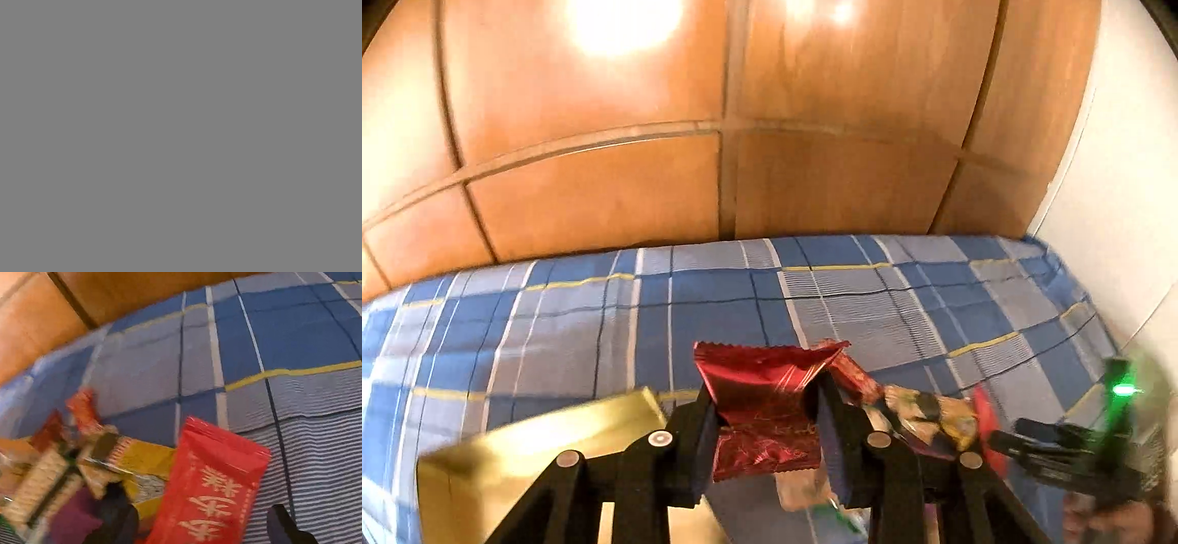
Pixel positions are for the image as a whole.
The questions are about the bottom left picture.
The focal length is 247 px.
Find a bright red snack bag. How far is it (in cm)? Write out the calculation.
Position in the image: (203, 514)
Edge pixels: (158, 507), (241, 541)
Span in the image = √((241 - 158)² + (541 - 507)²) = 90 px
Actual span ≈ 5.0 cm
Distance = focal length · actual span / span in the image = 247 · 5.0 / 90 = 13.7 cm
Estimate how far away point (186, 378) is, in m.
0.229
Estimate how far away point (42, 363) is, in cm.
38.1
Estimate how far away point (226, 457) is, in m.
0.147
